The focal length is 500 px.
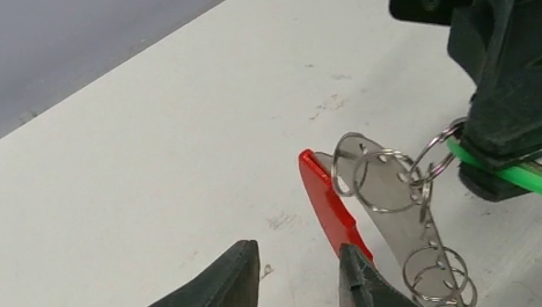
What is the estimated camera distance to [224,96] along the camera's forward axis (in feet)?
1.458

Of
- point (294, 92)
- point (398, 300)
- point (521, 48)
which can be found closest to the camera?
point (398, 300)

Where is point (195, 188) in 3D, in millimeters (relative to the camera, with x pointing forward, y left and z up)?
(375, 55, -26)

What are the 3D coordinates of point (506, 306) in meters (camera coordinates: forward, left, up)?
(0.266, -0.133, -0.086)

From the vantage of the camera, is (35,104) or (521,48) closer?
(521,48)

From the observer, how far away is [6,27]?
472 millimetres

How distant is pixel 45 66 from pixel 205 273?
0.459 meters

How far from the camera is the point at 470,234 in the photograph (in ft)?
0.990

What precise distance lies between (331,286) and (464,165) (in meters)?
0.188

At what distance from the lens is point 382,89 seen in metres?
0.411

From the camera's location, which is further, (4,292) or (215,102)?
(215,102)

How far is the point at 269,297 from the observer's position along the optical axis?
0.301 m

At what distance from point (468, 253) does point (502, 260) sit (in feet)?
0.065

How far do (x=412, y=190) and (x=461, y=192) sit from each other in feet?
0.621

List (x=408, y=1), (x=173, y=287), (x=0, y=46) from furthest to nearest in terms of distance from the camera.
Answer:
(x=0, y=46) > (x=173, y=287) > (x=408, y=1)

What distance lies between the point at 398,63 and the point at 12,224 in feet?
1.092

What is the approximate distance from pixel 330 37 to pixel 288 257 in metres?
0.240

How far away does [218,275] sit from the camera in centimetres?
11.3

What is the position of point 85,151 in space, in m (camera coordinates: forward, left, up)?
(0.429, 0.152, 0.001)

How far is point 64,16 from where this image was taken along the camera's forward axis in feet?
1.647

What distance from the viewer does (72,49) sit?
52.1cm

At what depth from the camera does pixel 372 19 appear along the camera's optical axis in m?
0.483
